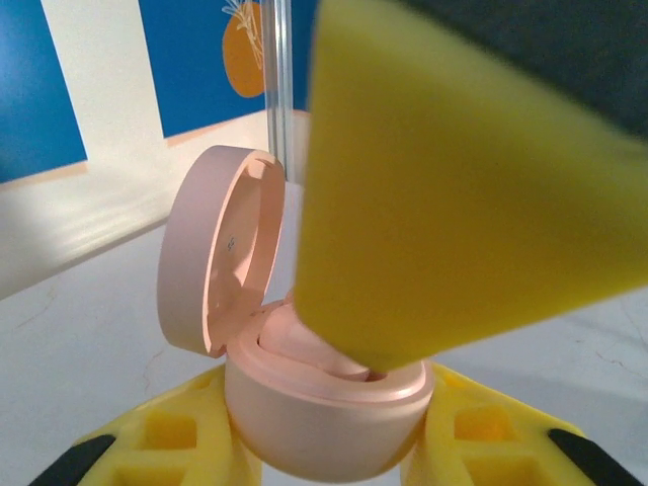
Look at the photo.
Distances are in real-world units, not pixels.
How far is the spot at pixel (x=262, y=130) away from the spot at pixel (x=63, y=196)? approx. 41 cm
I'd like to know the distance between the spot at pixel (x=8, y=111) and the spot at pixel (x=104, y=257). approx. 21 cm
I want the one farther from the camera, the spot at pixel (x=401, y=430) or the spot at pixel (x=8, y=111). the spot at pixel (x=8, y=111)
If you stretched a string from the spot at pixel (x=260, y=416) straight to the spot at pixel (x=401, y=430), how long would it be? approx. 2 cm
